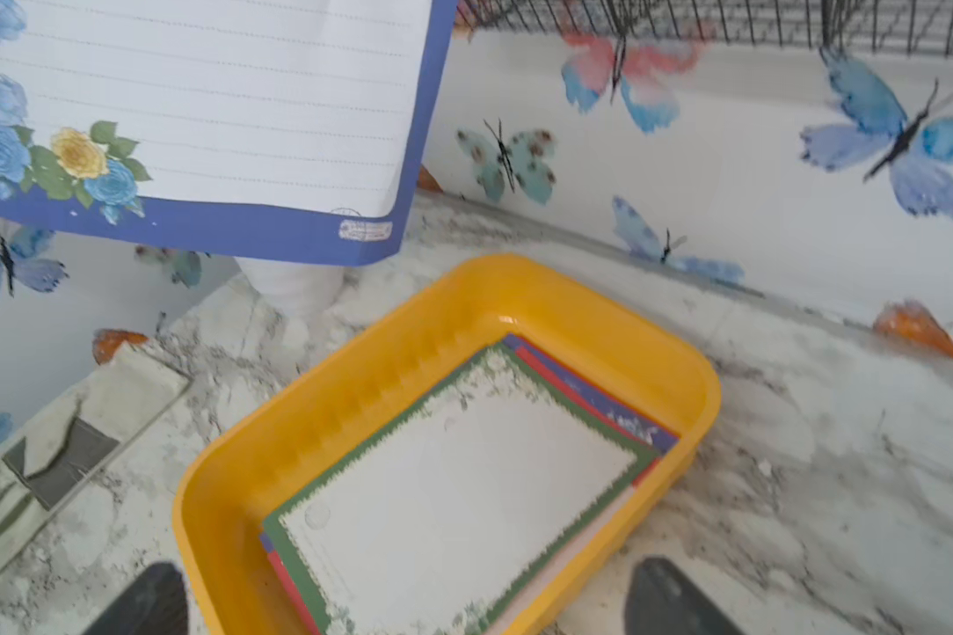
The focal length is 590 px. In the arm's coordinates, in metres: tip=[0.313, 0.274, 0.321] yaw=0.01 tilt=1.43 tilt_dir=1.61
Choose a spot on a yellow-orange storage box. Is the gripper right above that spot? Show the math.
Yellow-orange storage box: at (237, 558)
Going straight down, the gripper lands: below the image
Offset right in the image ≈ -0.185 m
Offset up in the image ≈ 0.194 m
Image right, in the arm's axes = (cos(yaw), sin(yaw)) = (cos(0.01), sin(0.01)) = (1.000, 0.010)
Image up, in the arm's axes = (-sin(yaw), cos(yaw)) = (-0.010, 1.000)
Move = offset right * image right + offset up * image up = -0.185 * (1.000, 0.010) + 0.194 * (-0.010, 1.000) = (-0.187, 0.192) m
New position = tip + move = (0.313, 0.274) + (-0.187, 0.192) = (0.126, 0.466) m
Length of the move = sqrt((-0.187)^2 + 0.192^2) = 0.268 m
Lined up (within 0.02 m)? 0.268 >= 0.02, so no
